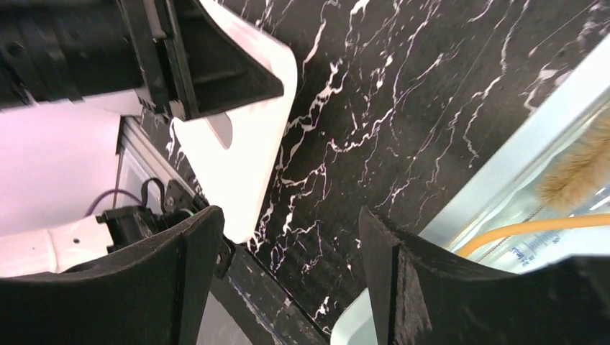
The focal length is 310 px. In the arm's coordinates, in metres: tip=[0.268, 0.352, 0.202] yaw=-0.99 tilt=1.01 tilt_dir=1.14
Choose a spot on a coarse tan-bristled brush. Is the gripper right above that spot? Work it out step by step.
Coarse tan-bristled brush: pixel (577, 176)
Where the gripper would land: (420, 183)
Gap right in the image ≈ 0.108 m
Gap up in the image ≈ 0.014 m
Image right, in the arm's axes = (cos(yaw), sin(yaw)) = (cos(-0.99), sin(-0.99)) = (0.549, -0.836)
Image up, in the arm's axes = (-sin(yaw), cos(yaw)) = (0.836, 0.549)
Move = gap right × image right + gap up × image up = 0.108 × (0.549, -0.836) + 0.014 × (0.836, 0.549) = (0.071, -0.083) m
Target = tip + move = (0.268, 0.352) + (0.071, -0.083) = (0.339, 0.269) m
Distance to move = √(0.071² + (-0.083)²) = 0.109 m
Lined up (within 0.02 m)? 0.109 ≥ 0.02, so no
